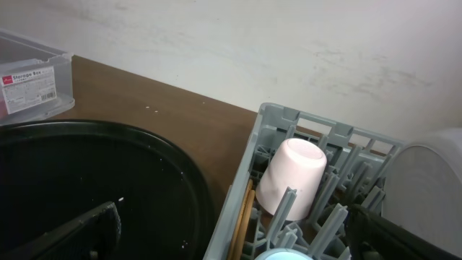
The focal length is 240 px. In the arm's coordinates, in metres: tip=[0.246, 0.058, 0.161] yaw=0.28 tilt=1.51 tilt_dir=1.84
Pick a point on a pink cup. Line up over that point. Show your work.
Pink cup: at (294, 170)
Spot straight below the gripper: below the image
Gap right in the image: about 0.091 m
Gap up in the image: about 0.149 m
Image right, in the arm's axes = (cos(yaw), sin(yaw)) = (cos(0.28), sin(0.28)) = (0.961, 0.276)
Image up, in the arm's axes = (-sin(yaw), cos(yaw)) = (-0.276, 0.961)
Move = gap right * image right + gap up * image up = 0.091 * (0.961, 0.276) + 0.149 * (-0.276, 0.961) = (0.046, 0.168) m
New position = tip + move = (0.246, 0.058) + (0.046, 0.168) = (0.292, 0.226) m
Distance to move = sqrt(0.046^2 + 0.168^2) = 0.174 m
Already lined up (within 0.02 m)? 0.174 >= 0.02, so no
